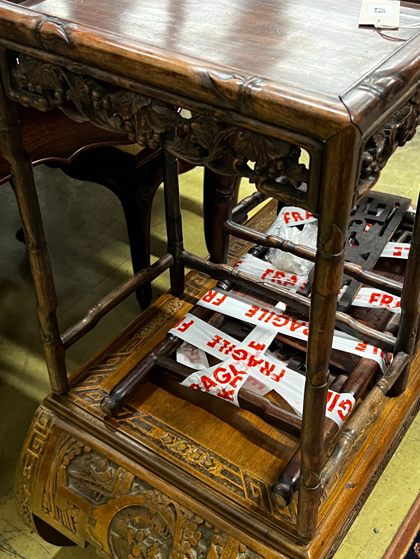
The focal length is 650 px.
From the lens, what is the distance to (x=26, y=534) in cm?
132

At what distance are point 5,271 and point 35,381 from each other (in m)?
0.46

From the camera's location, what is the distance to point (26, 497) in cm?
118

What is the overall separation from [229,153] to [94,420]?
2.06 ft

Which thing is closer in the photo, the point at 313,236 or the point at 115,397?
the point at 115,397

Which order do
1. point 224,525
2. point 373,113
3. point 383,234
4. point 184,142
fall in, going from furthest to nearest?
point 383,234 → point 224,525 → point 184,142 → point 373,113

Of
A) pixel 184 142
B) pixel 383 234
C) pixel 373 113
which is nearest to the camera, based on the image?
pixel 373 113

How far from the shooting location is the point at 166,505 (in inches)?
41.3

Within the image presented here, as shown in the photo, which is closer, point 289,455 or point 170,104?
point 170,104

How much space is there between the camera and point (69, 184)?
2.33 m

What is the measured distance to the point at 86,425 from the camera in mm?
1142

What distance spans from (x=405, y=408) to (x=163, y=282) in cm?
92

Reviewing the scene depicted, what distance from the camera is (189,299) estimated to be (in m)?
1.41

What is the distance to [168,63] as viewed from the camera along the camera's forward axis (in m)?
0.68

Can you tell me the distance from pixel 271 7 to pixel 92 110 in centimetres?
28

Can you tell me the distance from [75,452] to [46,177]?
1.44m

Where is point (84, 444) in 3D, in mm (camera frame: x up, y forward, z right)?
(-288, 1135, -218)

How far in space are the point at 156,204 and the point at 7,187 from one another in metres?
0.54

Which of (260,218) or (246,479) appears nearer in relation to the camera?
(246,479)

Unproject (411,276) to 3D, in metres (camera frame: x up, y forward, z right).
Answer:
(0.00, 1.11, 0.34)

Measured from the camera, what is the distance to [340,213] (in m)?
0.64

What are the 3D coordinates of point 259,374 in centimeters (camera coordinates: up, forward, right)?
(-18, 119, 9)

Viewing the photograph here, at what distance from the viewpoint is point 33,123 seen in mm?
1056
